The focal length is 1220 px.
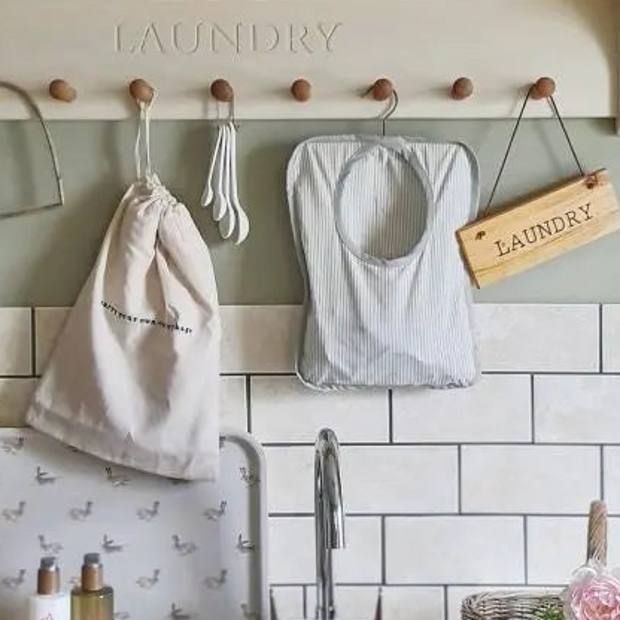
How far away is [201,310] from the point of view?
65.3 inches

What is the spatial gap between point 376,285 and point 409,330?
0.07 m

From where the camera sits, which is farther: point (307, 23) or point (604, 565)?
point (307, 23)

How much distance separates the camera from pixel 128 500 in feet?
5.52

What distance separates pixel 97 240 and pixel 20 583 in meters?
0.49

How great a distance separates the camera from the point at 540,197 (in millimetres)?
1685

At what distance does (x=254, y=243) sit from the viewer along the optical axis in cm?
171

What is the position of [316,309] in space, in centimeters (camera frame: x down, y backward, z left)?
(0, -165, -1)

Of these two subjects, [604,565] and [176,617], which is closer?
[604,565]

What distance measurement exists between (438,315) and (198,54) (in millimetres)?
485

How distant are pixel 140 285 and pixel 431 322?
394 mm

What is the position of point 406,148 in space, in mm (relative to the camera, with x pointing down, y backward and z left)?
(-220, -1675, -130)

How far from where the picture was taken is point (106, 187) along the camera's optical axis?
1.69 metres

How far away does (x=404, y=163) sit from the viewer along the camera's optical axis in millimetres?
1682

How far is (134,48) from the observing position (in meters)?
1.67

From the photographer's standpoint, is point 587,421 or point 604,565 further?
point 587,421

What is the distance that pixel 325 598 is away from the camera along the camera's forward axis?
158 cm

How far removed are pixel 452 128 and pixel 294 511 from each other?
577mm

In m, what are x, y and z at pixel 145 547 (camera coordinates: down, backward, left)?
(0.33, -1.69, 0.23)

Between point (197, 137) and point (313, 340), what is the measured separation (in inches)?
12.9

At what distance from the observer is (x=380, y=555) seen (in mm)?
1713
